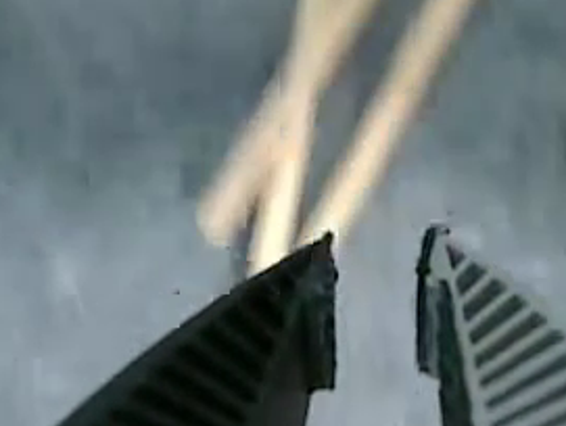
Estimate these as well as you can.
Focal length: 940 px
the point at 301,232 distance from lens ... 18 cm
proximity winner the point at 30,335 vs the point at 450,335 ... the point at 450,335
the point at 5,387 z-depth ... 20 cm
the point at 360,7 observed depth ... 18 cm
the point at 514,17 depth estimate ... 17 cm
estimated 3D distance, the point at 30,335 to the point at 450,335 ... 11 cm
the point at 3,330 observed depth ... 20 cm
